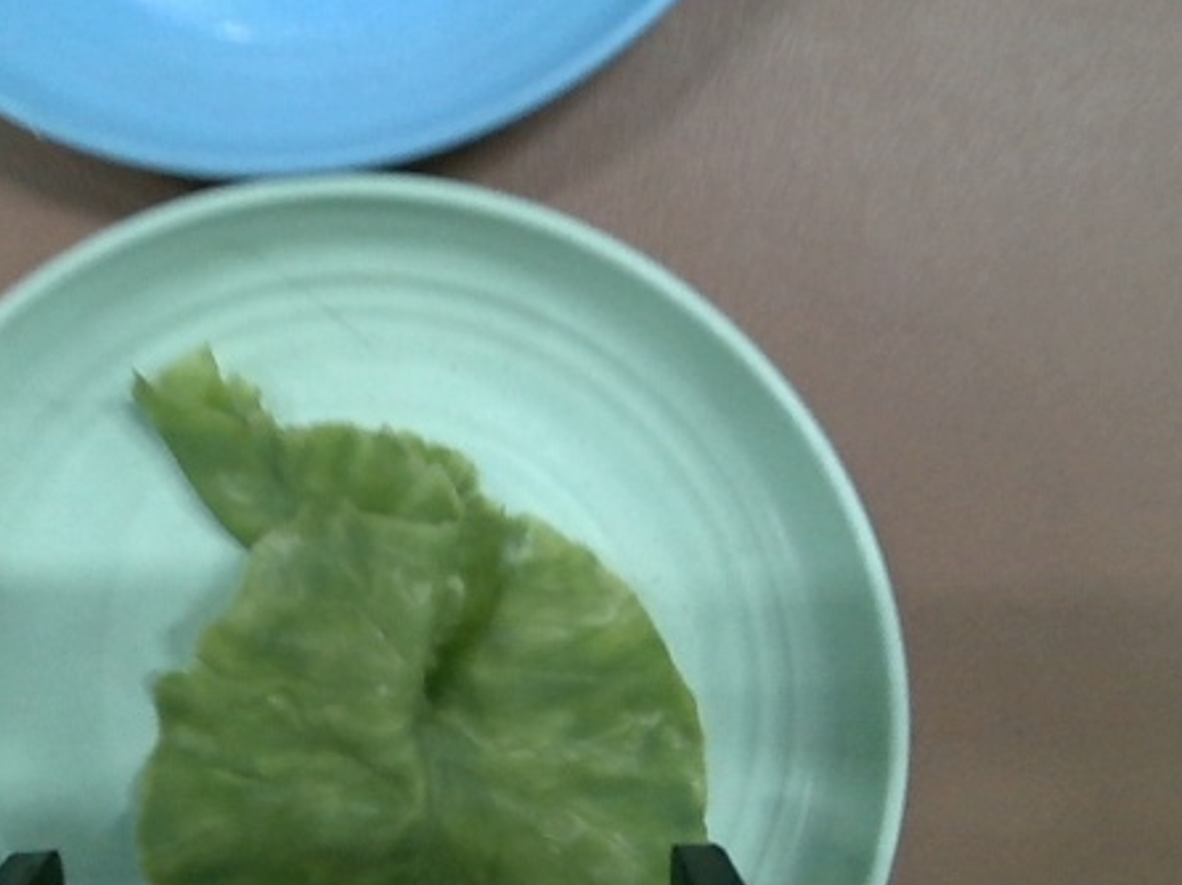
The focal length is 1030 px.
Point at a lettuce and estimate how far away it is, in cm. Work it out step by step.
Location: (422, 780)
Endpoints: (156, 700), (689, 697)
Size in pixels = √((689 − 156)² + (700 − 697)²) = 533 px
True size ≈ 10.1 cm
Depth = focal length × true size ÷ size in pixels = 1030 × 10.1 ÷ 533 = 19.5 cm
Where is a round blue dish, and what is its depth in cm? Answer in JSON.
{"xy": [200, 11], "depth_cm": 19.3}
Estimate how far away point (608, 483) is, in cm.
19.3
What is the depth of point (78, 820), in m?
0.206
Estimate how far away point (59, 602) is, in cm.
20.2
